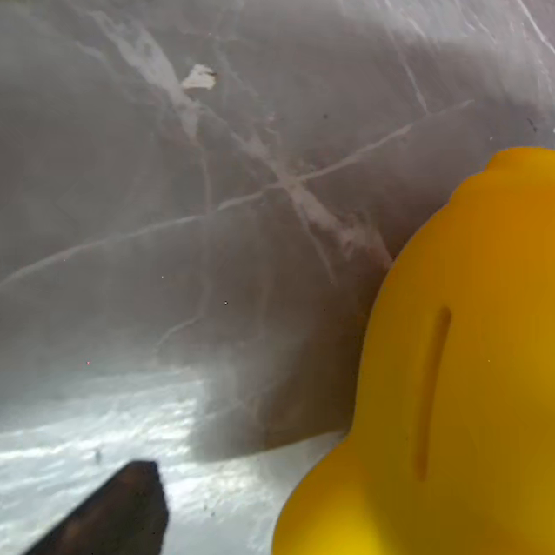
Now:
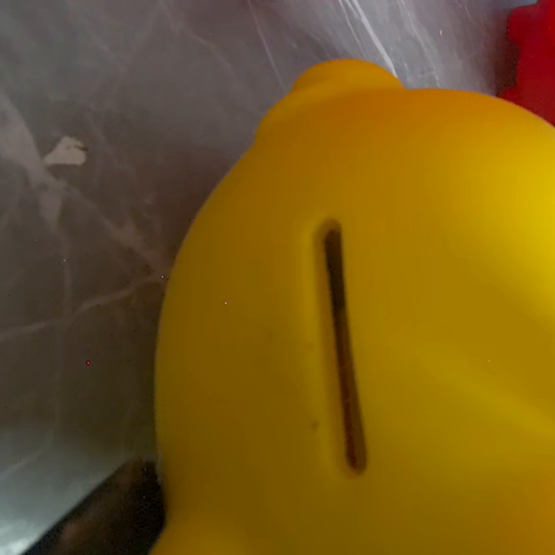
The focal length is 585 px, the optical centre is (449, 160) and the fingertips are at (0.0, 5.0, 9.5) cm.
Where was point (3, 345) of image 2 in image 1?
[163, 232]
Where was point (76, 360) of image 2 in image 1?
[219, 248]
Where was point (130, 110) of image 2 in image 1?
[250, 38]
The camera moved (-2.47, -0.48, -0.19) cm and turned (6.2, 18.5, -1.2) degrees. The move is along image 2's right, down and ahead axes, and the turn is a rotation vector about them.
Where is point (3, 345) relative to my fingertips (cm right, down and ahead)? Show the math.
Match in image 1: (163, 232)
Lens distortion: small
With the camera's turn undone = (163, 232) rotated by (-6.2, -18.5, 1.2) degrees = (-141, 316)
Shift in x = -141 - 3 = -144 px
Pixels from centre = -141 - 449 = -590 px
Depth = (focal length * move right - pixels from centre * move ahead) / shift = (585 * (-2.47) - (-590) * (-0.19)) / (-144) = (-1444.95 - 112.1) / (-144) = -1557.05 / (-144) = 10.8 cm
Right of the camera ≈ -8.2 cm
Down from the camera ≈ 3.2 cm
From the fingertips = (right, down, depth) - fingertips = (-8.2, 3.2, 10.8) - (0.0, 5.0, 9.5) = (-8.2, -1.8, 1.3) cm
Would closing now pinch that exact spot? no
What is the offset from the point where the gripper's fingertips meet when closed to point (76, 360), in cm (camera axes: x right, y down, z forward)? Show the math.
Match in image 1: (219, 248)
Lens distortion: small
With the camera's turn undone = (219, 248) rotated by (-6.2, -18.5, 1.2) degrees = (-55, 333)
Shift in x = -55 - 76 = -131 px
Pixels from centre = -55 - 449 = -504 px
Depth = (focal length * move right - pixels from centre * move ahead) / shift = (585 * (-2.47) - (-504) * (-0.19)) / (-131) = (-1444.95 - 95.76) / (-131) = -1540.71 / (-131) = 11.8 cm
Right of the camera ≈ -7.5 cm
Down from the camera ≈ 3.8 cm
From the fingertips = (right, down, depth) - fingertips = (-7.5, 3.8, 11.8) - (0.0, 5.0, 9.5) = (-7.5, -1.2, 2.3) cm
Would closing now pinch that exact spot? no
